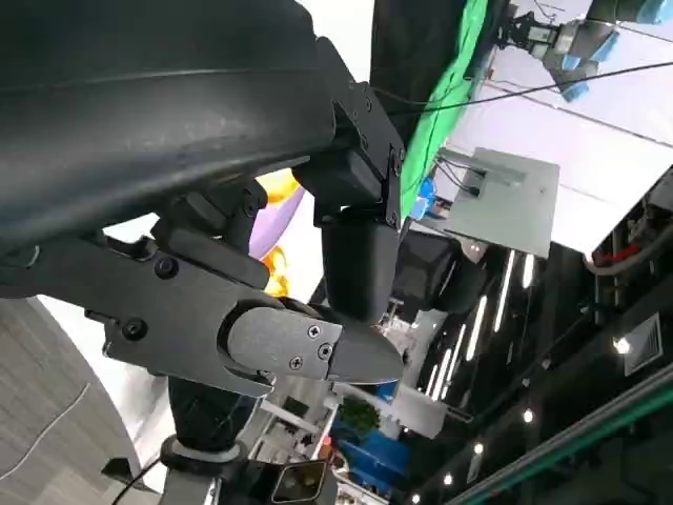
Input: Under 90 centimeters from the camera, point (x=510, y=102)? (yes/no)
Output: no
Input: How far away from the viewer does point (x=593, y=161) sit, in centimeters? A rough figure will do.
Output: 218 centimeters
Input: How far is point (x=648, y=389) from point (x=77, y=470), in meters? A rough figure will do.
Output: 3.39 meters
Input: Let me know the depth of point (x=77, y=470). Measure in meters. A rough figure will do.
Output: 1.49 meters
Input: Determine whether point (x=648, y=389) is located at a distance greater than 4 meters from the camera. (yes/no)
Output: no
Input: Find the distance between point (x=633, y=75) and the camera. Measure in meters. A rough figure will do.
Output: 1.86 meters
